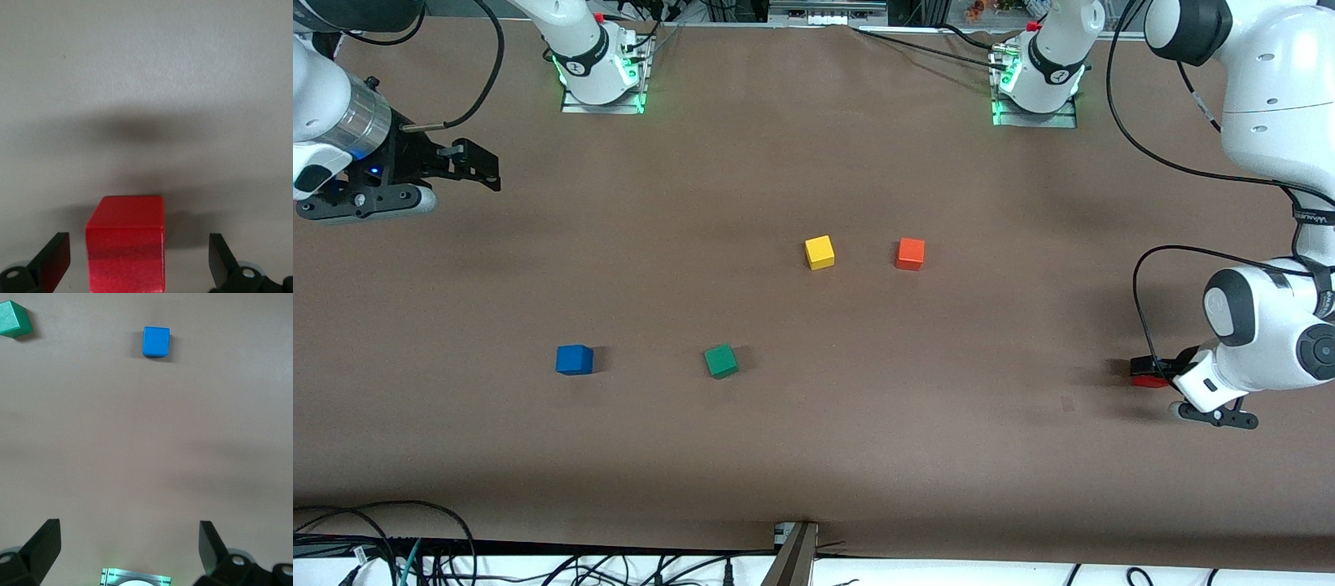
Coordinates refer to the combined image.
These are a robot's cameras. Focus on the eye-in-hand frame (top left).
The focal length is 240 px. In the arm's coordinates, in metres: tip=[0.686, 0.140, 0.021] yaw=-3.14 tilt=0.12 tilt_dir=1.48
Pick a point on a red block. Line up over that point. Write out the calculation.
Red block: pixel (125, 247)
Spot straight below the gripper: (140, 238)
Error right in the picture ~ -0.007 m
Error up in the picture ~ 0.008 m (measured in the arm's xy plane; from this camera angle, the point appears below the landing spot)
Picture right, in the arm's axes = (cos(yaw), sin(yaw)) = (cos(-3.14), sin(-3.14)) = (-1.000, -0.002)
Picture up, in the arm's axes = (-sin(yaw), cos(yaw)) = (0.002, -1.000)
Move = error right * picture right + error up * picture up = -0.007 * (-1.000, -0.002) + 0.008 * (0.002, -1.000) = (0.007, -0.008) m
Goal = tip + move = (0.686, 0.140) + (0.007, -0.008) = (0.693, 0.132) m
Distance to move = sqrt(0.007**2 + (-0.008)**2) = 0.011 m
Lined up to begin with (within 0.02 m)? 0.011 < 0.02, so yes
